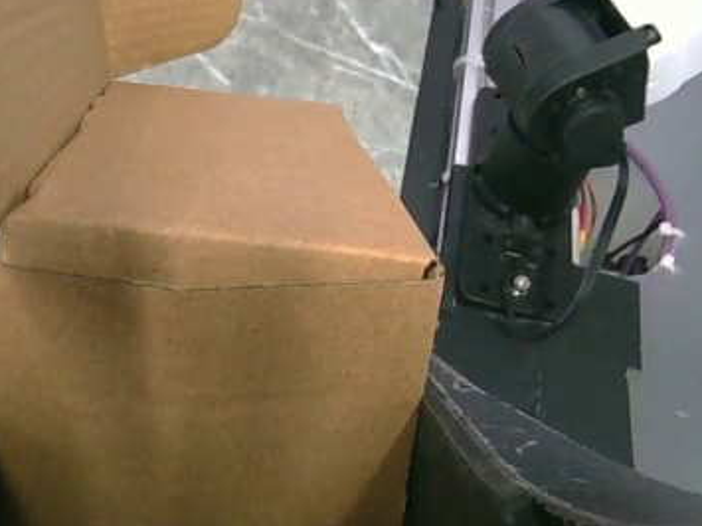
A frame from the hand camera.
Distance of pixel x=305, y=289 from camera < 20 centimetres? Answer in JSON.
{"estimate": true}
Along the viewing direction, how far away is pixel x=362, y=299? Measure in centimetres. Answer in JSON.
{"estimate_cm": 9.9}
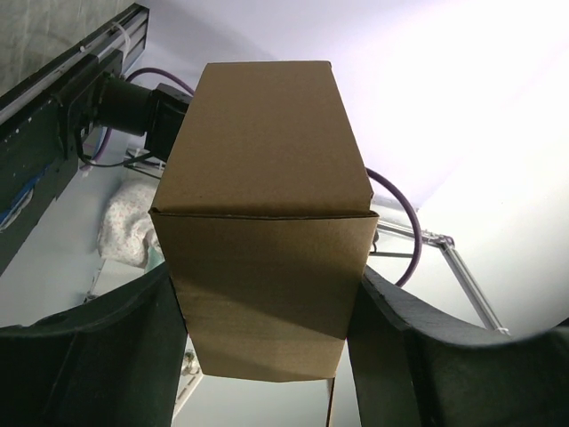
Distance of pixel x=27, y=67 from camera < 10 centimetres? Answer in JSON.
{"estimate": false}
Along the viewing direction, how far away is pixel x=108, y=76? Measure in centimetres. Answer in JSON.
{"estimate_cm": 42.1}
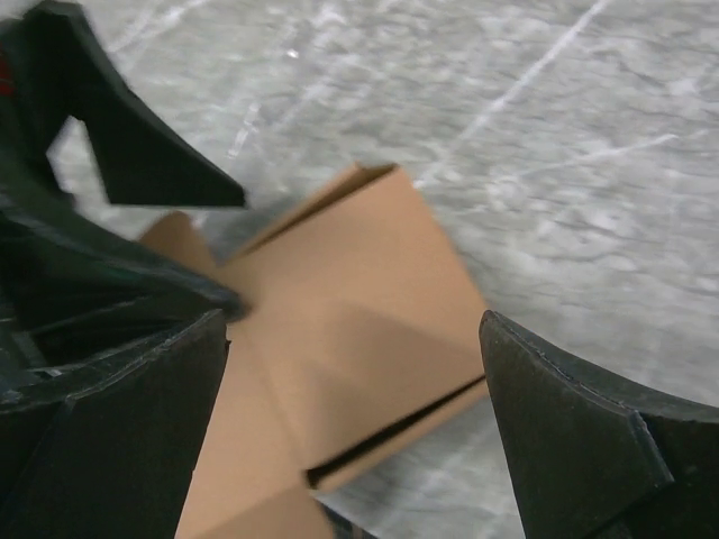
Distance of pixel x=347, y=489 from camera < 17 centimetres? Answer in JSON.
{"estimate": false}
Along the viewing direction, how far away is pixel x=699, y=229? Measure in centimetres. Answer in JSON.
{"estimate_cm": 22.4}
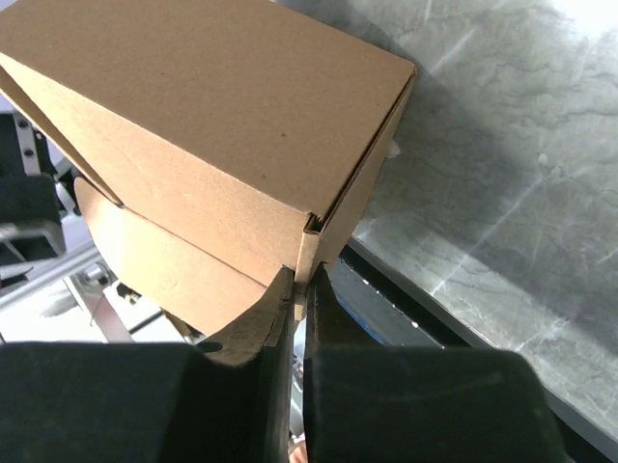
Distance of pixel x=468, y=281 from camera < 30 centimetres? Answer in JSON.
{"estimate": true}
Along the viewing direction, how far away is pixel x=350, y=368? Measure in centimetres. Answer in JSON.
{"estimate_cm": 3.2}
